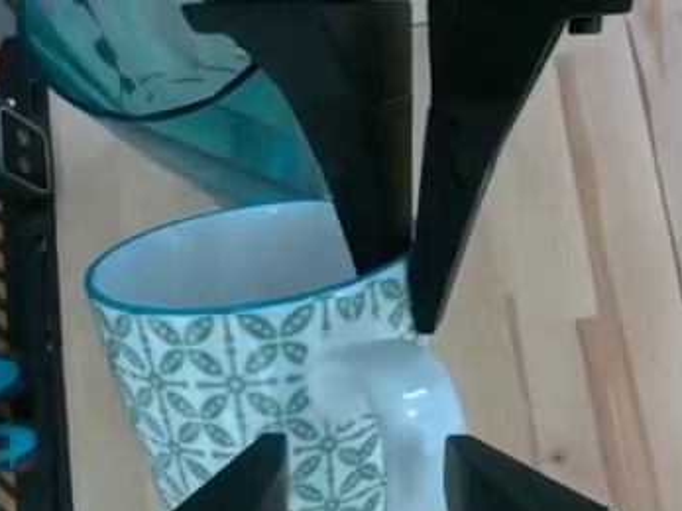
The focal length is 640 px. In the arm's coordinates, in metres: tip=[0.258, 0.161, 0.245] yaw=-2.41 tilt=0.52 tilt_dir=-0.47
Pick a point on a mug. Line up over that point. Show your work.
Mug: at (260, 342)
Spot straight below the gripper: (392, 459)
Error right in the image: about -0.029 m
Error up in the image: about 0.023 m
Image right, in the arm's axes = (cos(yaw), sin(yaw)) = (cos(-2.41), sin(-2.41)) = (-0.744, -0.668)
Image up, in the arm's axes = (-sin(yaw), cos(yaw)) = (0.668, -0.744)
Move = error right * image right + error up * image up = -0.029 * (-0.744, -0.668) + 0.023 * (0.668, -0.744) = (0.037, 0.002) m
Target = tip + move = (0.258, 0.161) + (0.037, 0.002) = (0.295, 0.163) m
Length of the move = sqrt(0.037^2 + 0.002^2) = 0.037 m
Lined up before the move (within 0.02 m)? 0.037 >= 0.02, so no
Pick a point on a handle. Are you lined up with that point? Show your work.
Handle: at (378, 376)
Spot straight below the gripper: (392, 459)
Error right in the image: about -0.003 m
Error up in the image: about 0.016 m
Image right, in the arm's axes = (cos(yaw), sin(yaw)) = (cos(-2.41), sin(-2.41)) = (-0.744, -0.668)
Image up, in the arm's axes = (-sin(yaw), cos(yaw)) = (0.668, -0.744)
Move = error right * image right + error up * image up = -0.003 * (-0.744, -0.668) + 0.016 * (0.668, -0.744) = (0.013, -0.010) m
Target = tip + move = (0.258, 0.161) + (0.013, -0.010) = (0.271, 0.151) m
Length of the move = sqrt(0.013^2 + (-0.010)^2) = 0.016 m
Lined up (within 0.02 m)? 0.016 < 0.02, so yes
